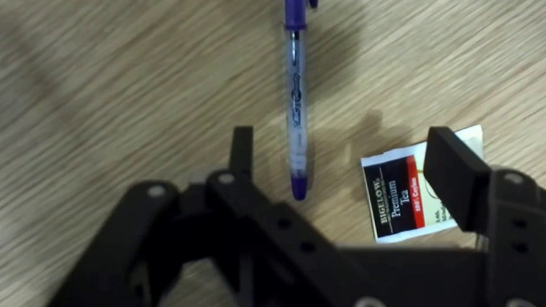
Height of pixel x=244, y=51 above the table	0.0 centimetres.
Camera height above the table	18.9 centimetres.
